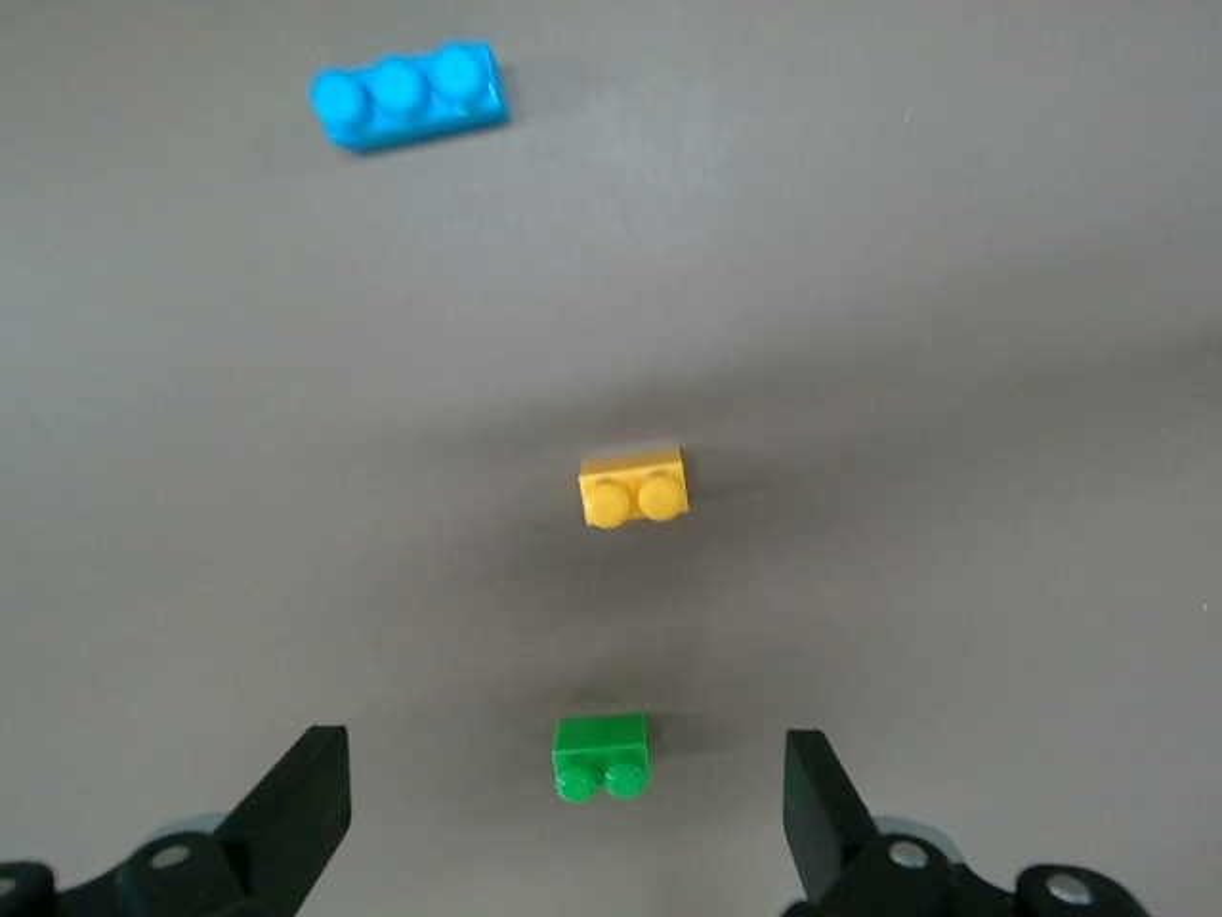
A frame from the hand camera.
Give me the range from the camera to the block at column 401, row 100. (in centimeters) 37.7cm
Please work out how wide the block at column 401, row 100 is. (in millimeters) 45mm
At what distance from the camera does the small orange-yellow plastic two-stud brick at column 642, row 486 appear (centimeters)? 43.0cm
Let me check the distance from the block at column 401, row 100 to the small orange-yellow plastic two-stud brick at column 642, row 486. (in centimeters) 24.1cm
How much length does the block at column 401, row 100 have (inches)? 3.7in
